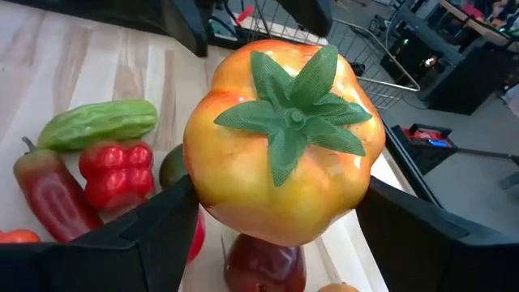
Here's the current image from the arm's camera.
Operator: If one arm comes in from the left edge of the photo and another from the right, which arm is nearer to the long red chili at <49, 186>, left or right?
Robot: left
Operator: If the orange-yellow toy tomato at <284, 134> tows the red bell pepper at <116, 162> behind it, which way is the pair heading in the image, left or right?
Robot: right
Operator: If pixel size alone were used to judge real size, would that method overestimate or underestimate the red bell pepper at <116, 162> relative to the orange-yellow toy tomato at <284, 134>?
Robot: underestimate
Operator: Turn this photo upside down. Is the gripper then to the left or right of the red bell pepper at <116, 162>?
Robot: left
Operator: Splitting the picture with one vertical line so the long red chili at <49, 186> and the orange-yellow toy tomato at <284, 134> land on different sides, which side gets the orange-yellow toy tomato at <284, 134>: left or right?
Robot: right
